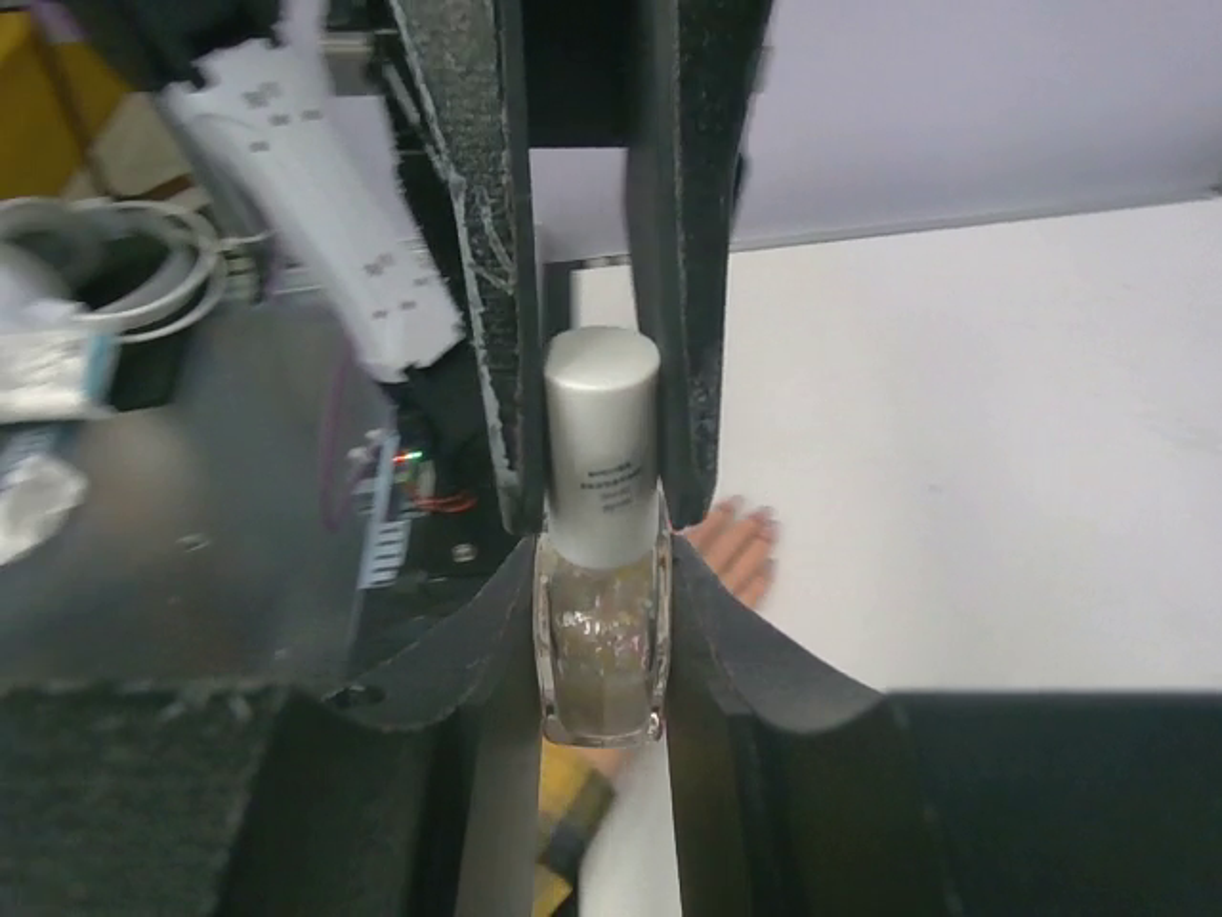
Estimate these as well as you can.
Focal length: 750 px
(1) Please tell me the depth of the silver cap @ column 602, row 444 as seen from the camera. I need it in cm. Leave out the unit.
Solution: 9.0
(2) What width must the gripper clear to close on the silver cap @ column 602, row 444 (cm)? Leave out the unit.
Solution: 1.3
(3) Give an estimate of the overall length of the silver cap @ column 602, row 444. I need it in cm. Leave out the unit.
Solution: 3.3
